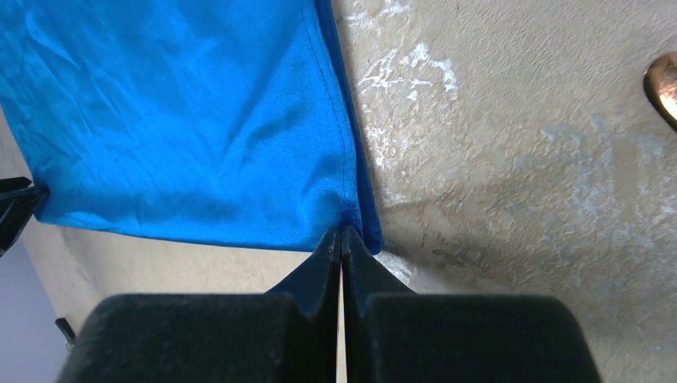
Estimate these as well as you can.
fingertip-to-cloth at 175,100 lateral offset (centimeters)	9.9 left
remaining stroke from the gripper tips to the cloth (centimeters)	9.0
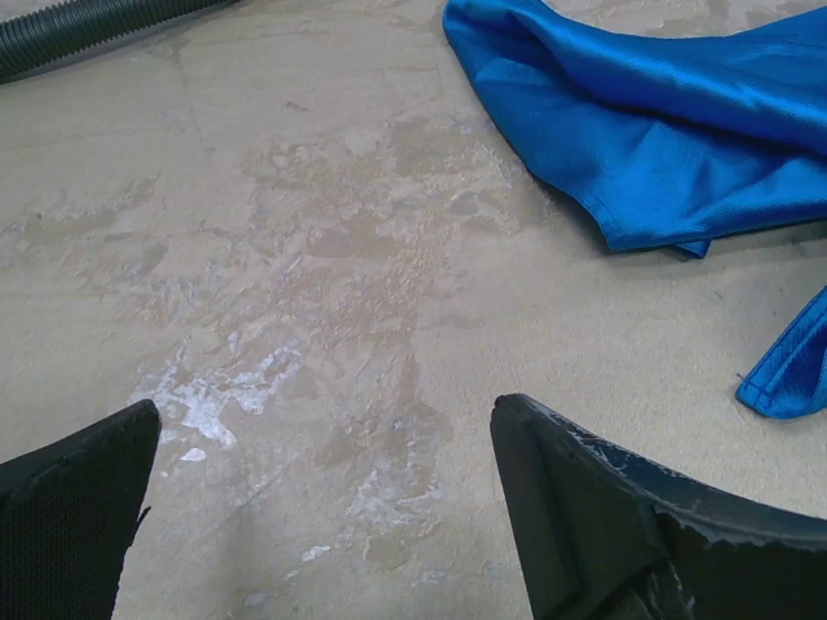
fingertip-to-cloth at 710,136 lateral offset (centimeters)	15.5 right
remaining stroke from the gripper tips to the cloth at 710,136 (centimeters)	13.1
